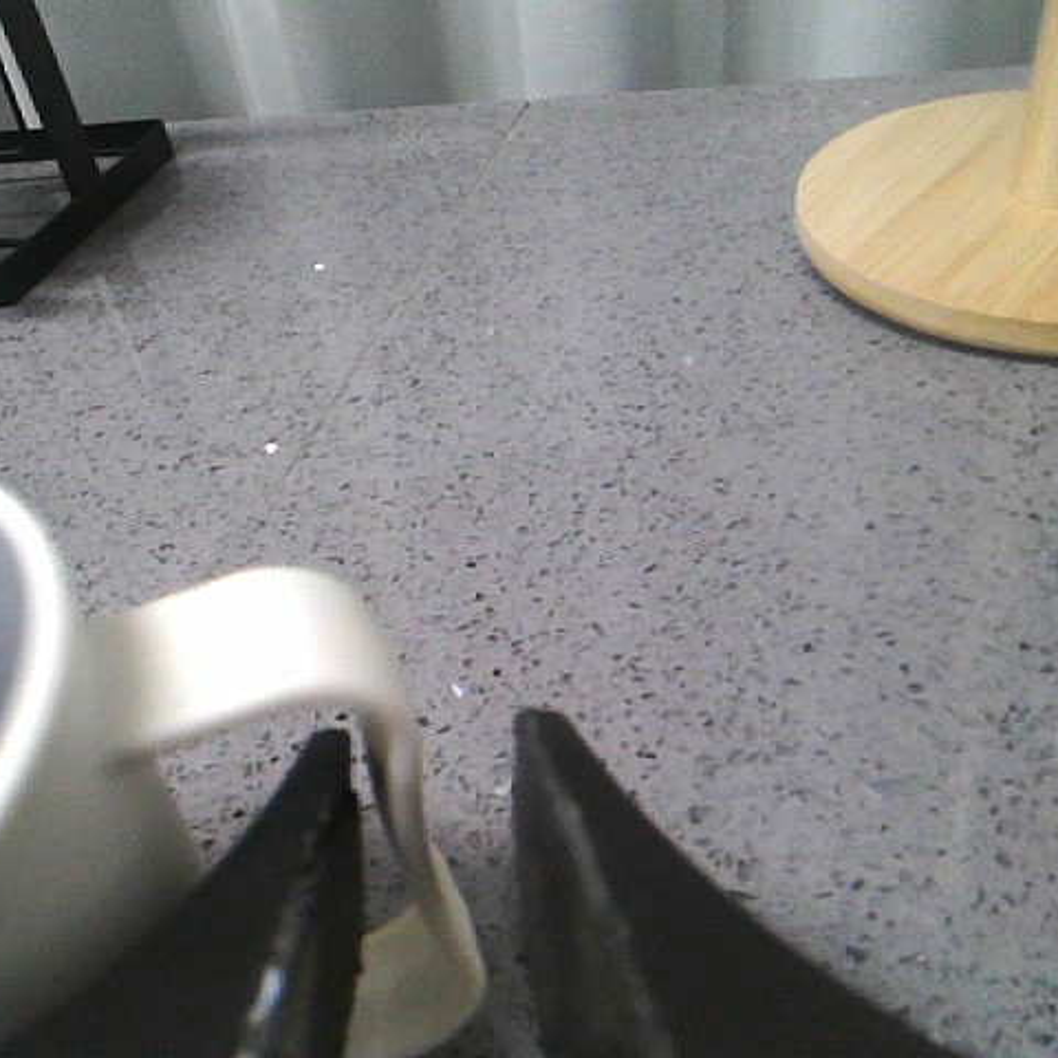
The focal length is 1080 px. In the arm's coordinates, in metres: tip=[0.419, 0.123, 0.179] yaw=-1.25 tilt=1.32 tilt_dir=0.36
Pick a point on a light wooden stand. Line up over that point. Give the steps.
Light wooden stand: at (984, 210)
Where the gripper would land: (463, 880)
Gap right in the picture ~ 0.139 m
Gap up in the picture ~ 0.194 m
Picture right, in the arm's axes = (cos(yaw), sin(yaw)) = (cos(-1.25), sin(-1.25)) = (0.315, -0.949)
Picture up, in the arm's axes = (-sin(yaw), cos(yaw)) = (0.949, 0.315)
Move = gap right * picture right + gap up * picture up = 0.139 * (0.315, -0.949) + 0.194 * (0.949, 0.315) = (0.228, -0.071) m
Target = tip + move = (0.419, 0.123) + (0.228, -0.071) = (0.647, 0.052) m
Distance to move = sqrt(0.228**2 + (-0.071)**2) = 0.239 m
Lined up to begin with (within 0.02 m)? 0.239 >= 0.02, so no
